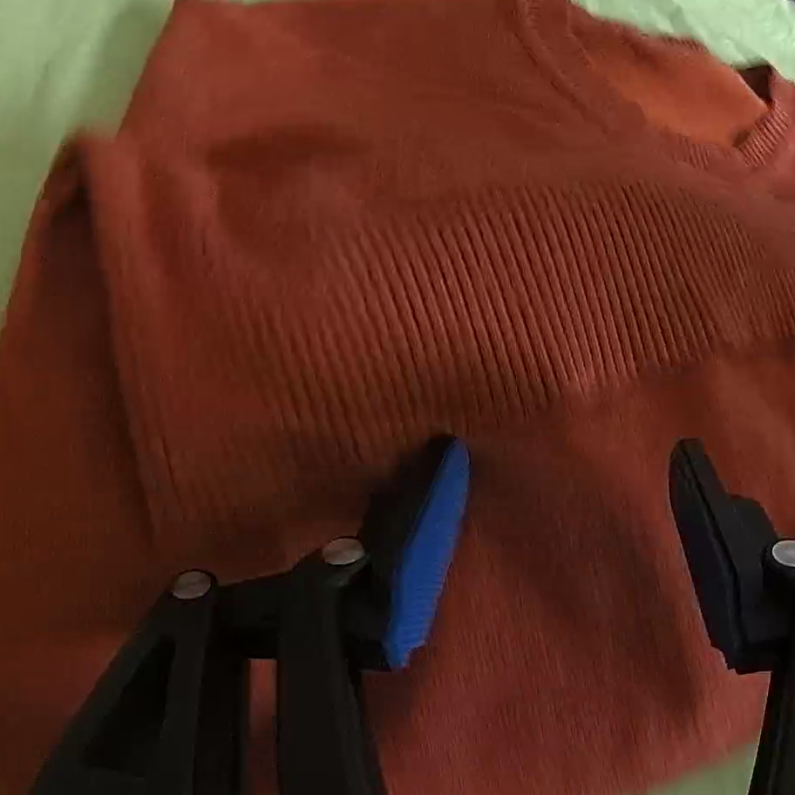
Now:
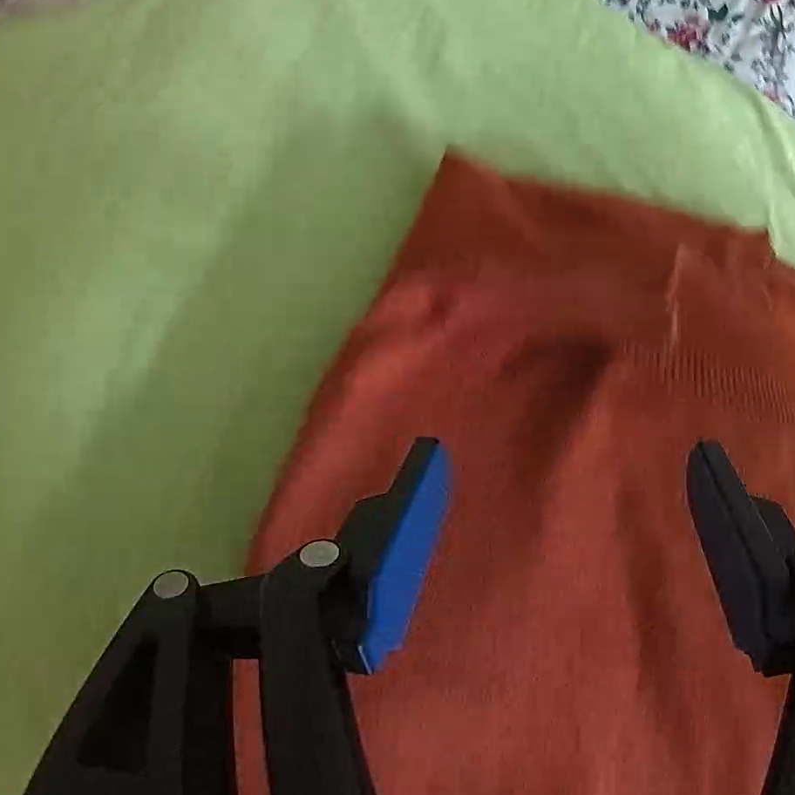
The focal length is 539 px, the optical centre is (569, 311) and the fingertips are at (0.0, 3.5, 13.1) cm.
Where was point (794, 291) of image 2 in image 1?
[616, 39]
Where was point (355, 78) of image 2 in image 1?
out of view
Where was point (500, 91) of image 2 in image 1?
out of view
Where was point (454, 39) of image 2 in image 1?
out of view
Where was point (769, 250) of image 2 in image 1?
[572, 2]
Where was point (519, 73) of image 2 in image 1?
out of view
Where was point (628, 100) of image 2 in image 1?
out of view
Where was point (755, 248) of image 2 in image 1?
[555, 3]
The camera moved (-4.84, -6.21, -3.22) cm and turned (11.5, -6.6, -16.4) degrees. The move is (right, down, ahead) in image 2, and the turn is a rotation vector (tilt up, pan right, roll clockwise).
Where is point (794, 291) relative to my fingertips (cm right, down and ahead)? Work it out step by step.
Match in image 1: (616, 39)
Lens distortion: too large to triangulate
Depth by eye ≈ 29.5 cm
Right of the camera ≈ 13.2 cm
Down from the camera ≈ -1.2 cm
From the fingertips = (right, down, depth) − fingertips = (13.2, -1.2, 29.5) − (0.0, 3.5, 13.1) = (13.2, -4.7, 16.4) cm
Between the fingers? no
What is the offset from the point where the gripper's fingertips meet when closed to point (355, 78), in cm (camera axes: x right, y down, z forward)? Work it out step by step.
Match in image 1: out of view, so can't triangulate
Depth by eye ≈ 24.1 cm
Right of the camera ≈ -10.9 cm
Down from the camera ≈ -11.9 cm
From the fingertips = (right, down, depth) − fingertips = (-10.9, -11.9, 24.1) − (0.0, 3.5, 13.1) = (-10.9, -15.4, 11.0) cm
Between the fingers? no
